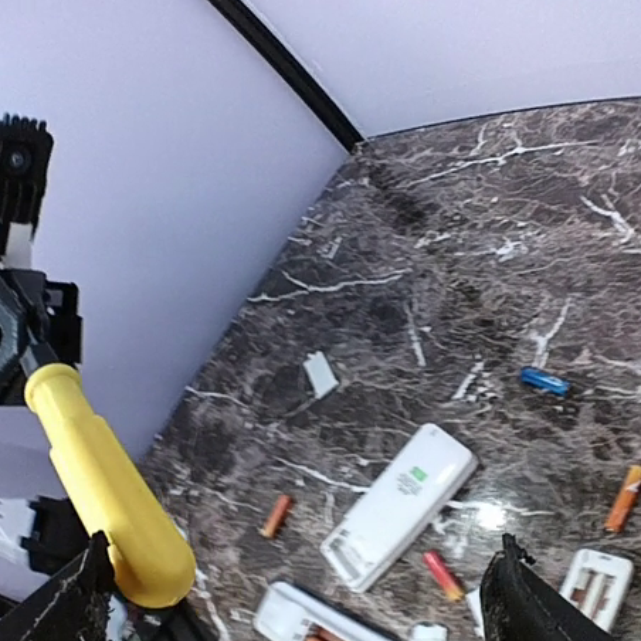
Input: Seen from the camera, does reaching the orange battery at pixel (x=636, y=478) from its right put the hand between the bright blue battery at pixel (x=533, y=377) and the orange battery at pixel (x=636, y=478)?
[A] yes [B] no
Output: B
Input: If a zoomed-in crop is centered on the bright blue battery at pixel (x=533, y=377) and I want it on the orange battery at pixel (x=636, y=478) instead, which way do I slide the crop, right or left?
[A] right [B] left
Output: A
